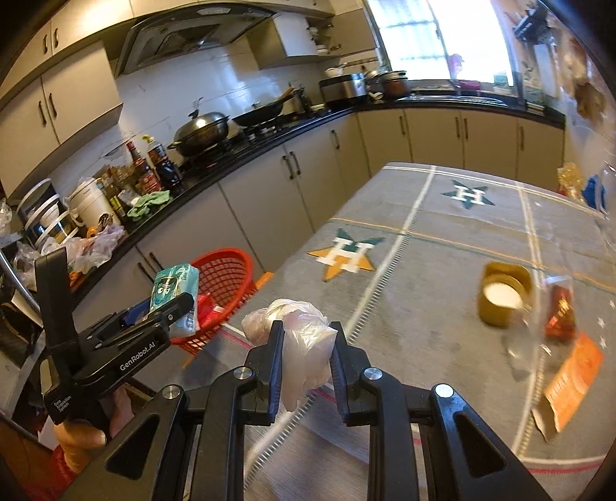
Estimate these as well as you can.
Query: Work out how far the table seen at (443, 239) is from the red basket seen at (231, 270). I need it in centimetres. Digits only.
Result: 37.0
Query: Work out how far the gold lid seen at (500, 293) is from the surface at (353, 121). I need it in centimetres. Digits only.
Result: 155.1
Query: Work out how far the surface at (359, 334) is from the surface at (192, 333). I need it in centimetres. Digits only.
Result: 16.7
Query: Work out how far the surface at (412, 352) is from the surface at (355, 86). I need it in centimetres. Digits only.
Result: 169.0
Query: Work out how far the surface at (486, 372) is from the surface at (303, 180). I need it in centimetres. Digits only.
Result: 116.7
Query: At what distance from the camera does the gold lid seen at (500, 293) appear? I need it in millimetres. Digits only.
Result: 191
